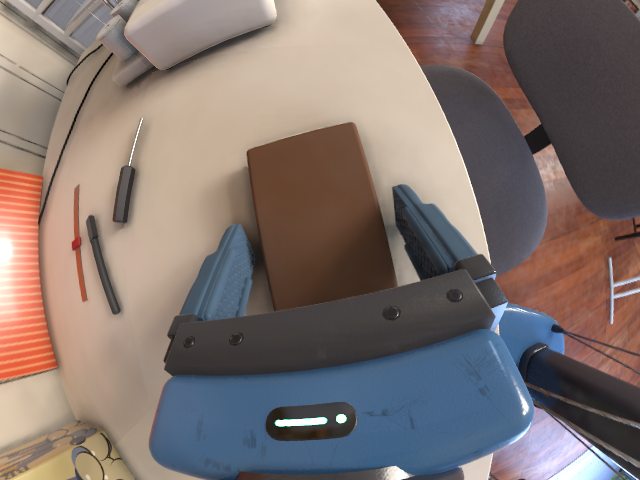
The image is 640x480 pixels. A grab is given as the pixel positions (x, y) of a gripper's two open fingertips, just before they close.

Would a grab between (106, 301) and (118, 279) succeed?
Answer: Yes

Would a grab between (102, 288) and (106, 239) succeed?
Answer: No

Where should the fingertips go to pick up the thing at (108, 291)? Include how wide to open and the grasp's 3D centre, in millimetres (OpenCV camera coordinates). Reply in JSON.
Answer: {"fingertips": [[94, 264], [108, 244]], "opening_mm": 38, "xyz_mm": [-230, 16, 189]}

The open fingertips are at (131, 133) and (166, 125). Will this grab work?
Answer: No

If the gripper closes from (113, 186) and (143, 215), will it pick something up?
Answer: Yes

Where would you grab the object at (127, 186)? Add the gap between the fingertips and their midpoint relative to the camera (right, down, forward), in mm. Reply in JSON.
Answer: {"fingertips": [[114, 186], [146, 188]], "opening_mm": 58, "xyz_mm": [-186, -51, 188]}

